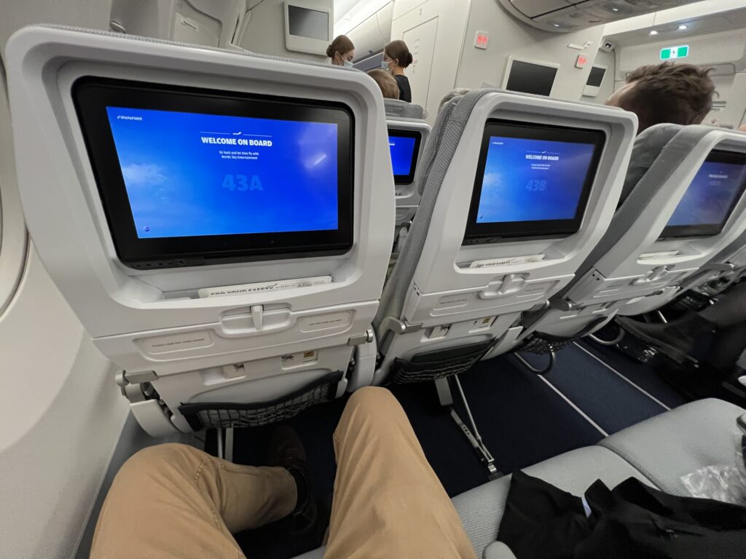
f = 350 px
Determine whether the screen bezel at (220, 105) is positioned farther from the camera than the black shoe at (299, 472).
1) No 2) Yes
1
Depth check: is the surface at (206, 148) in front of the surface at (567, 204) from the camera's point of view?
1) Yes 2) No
1
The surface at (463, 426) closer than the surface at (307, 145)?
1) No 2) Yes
1
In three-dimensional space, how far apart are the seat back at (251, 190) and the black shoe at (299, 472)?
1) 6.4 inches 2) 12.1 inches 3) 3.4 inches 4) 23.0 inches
4
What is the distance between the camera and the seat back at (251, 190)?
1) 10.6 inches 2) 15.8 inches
2
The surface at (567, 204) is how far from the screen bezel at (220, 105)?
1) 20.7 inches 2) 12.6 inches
1
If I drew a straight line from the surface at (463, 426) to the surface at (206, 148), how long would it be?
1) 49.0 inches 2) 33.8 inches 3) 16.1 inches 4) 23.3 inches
2
